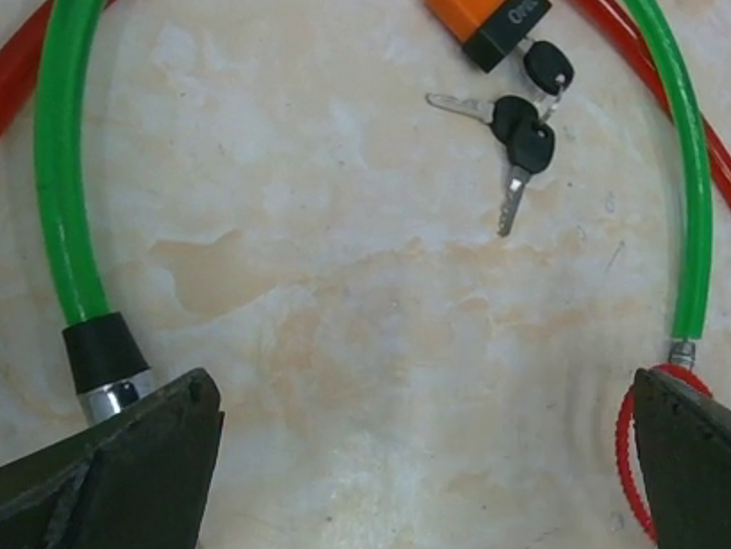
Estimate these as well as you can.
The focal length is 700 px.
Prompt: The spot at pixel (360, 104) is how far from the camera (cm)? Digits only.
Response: 27.7

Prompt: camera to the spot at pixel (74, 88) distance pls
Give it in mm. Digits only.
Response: 215

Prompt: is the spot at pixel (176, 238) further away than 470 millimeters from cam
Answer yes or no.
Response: no

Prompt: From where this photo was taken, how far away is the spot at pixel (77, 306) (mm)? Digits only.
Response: 206

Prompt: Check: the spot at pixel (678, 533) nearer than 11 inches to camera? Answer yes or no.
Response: yes

